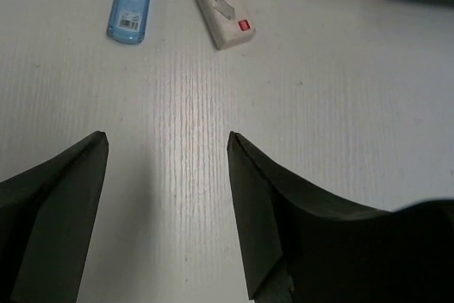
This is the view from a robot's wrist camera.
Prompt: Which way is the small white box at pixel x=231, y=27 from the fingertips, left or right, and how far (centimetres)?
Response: Right by 4.4 cm

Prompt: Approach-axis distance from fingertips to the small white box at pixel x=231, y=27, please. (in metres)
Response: Approximately 0.129 m

